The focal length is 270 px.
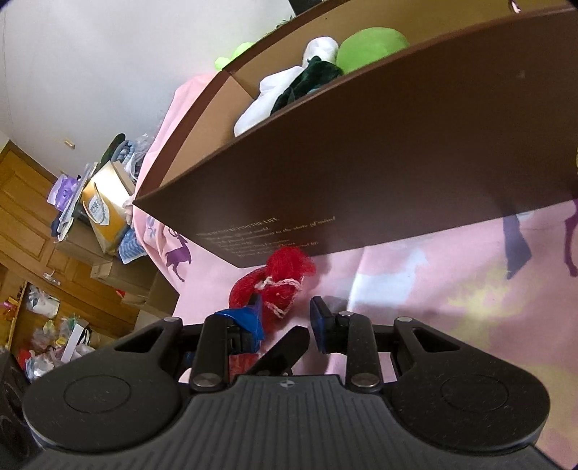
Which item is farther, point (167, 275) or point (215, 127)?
point (167, 275)

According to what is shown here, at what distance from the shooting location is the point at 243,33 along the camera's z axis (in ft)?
1.70

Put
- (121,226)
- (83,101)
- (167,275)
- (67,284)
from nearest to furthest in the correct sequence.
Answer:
(167,275) < (121,226) < (83,101) < (67,284)

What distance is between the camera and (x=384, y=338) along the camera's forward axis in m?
0.09

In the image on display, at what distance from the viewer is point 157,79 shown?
0.68m

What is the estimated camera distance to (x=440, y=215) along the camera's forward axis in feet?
0.39

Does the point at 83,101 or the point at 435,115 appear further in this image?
the point at 83,101

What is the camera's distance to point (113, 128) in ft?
3.09

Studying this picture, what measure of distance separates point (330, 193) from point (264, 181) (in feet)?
0.09

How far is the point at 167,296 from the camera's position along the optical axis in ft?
3.54

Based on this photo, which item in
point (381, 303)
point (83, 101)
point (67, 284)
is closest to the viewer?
point (381, 303)

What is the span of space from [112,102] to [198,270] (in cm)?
97.8

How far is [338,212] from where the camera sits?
4.94 inches

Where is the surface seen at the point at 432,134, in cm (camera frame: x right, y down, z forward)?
(4.6, -3.3, 7.4)

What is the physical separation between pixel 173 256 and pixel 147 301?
72.3cm

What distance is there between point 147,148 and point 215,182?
78.2 cm

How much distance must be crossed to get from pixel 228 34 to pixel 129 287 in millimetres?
1049

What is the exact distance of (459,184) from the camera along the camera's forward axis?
9.4 cm

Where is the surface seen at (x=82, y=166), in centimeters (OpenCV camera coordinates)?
(-133.3, -45.1, 131.8)

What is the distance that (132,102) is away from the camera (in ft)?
2.59

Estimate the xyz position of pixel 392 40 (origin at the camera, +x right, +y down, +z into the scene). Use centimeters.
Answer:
(8.1, -15.4, 15.9)

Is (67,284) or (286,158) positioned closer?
(286,158)

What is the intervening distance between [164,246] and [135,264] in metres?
0.68
